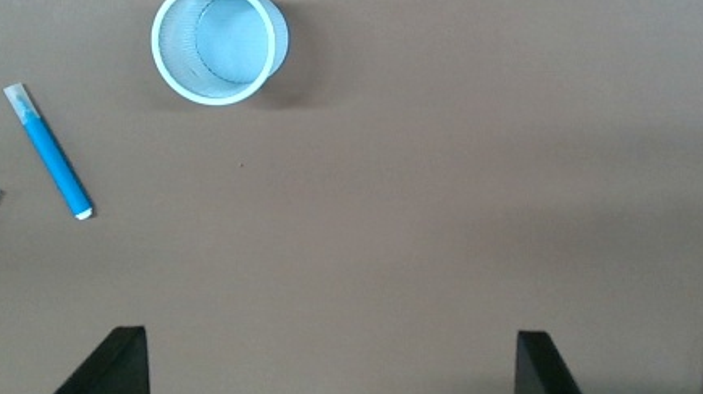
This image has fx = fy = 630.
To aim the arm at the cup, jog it 12.4 cm to the left and 8.7 cm up.
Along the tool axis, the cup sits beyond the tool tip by 39.2 cm.
